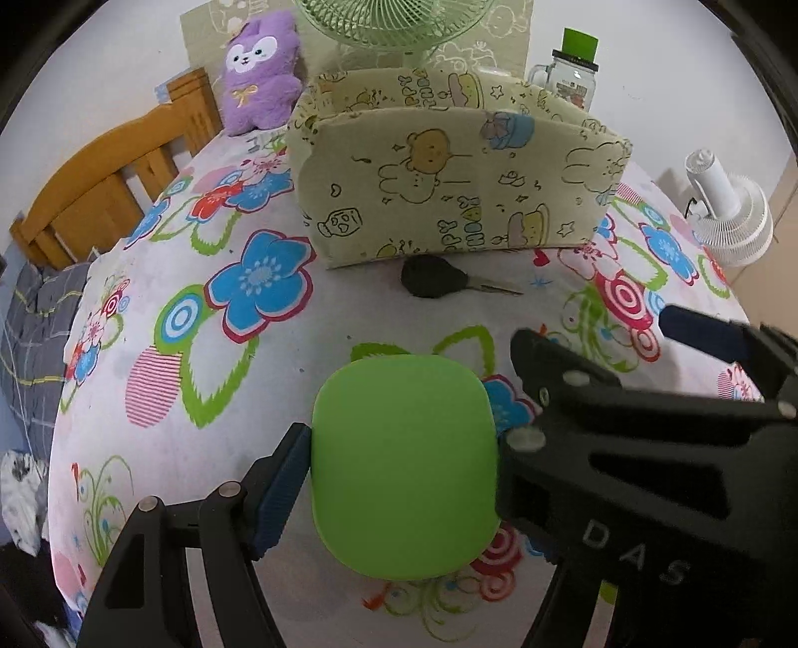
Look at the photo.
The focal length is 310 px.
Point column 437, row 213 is 38 millimetres above the table.
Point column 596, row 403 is 85 millimetres above the table.
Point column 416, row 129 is 91 millimetres above the table.
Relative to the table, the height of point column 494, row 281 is 0 millimetres.
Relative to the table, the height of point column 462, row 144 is 83 millimetres.
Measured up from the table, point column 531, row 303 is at 0 millimetres.
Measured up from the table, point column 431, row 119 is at 95 millimetres.
